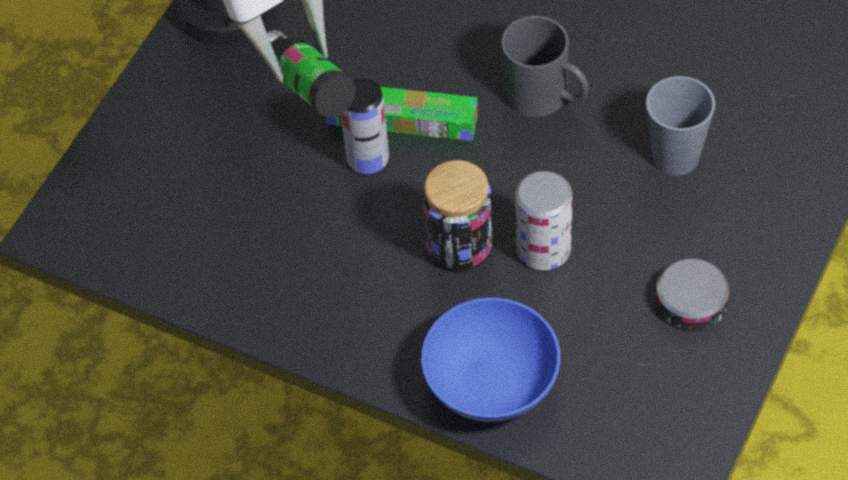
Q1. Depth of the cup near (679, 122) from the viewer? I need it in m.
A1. 2.70 m

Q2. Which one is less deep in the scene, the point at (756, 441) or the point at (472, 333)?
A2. the point at (472, 333)

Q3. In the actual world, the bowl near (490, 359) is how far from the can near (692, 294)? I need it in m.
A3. 0.25 m

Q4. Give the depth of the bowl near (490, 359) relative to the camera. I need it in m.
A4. 2.56 m

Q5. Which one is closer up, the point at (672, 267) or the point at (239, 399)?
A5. the point at (672, 267)

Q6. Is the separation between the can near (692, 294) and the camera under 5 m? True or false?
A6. true

